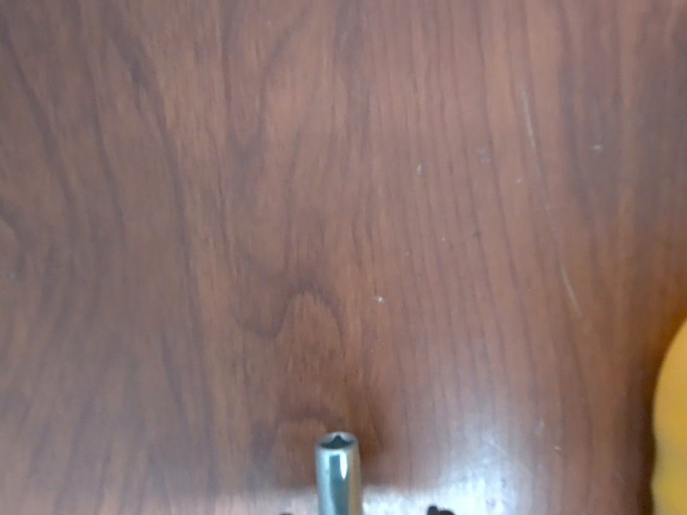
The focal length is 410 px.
Input: The point at [49, 430] and the slim socket near [338, 487]: distance?
[a] 13.3 centimeters [b] 8.3 centimeters
Output: [b]
Input: i need the depth for the point at [331, 458]
[a] 20.3 centimeters [b] 10.5 centimeters [c] 39.0 centimeters [d] 5.5 centimeters
Output: [b]
Input: Report the depth value at the slim socket near [338, 487].
[a] 18.6 centimeters [b] 5.9 centimeters [c] 10.5 centimeters
Output: [c]
Input: Depth to the point at [49, 430], please.
[a] 5.5 centimeters [b] 11.9 centimeters [c] 1.2 centimeters [d] 2.5 centimeters
Output: [b]
Input: So how far away from us is the point at [343, 496] in this picture?
[a] 14.8 centimeters [b] 20.8 centimeters [c] 29.2 centimeters [d] 10.5 centimeters
Output: [d]
Input: Judge whether the point at [156, 190] lies more than 20 centimeters away from the camera.
[a] No [b] Yes
Output: [a]
Input: What distance separates the point at [194, 32] from the camera?
[a] 23.6 centimeters [b] 49.8 centimeters [c] 11.2 centimeters
Output: [c]
Input: Report the depth value at the point at [216, 501].
[a] 4.2 centimeters [b] 7.0 centimeters [c] 11.7 centimeters [d] 2.5 centimeters
Output: [c]
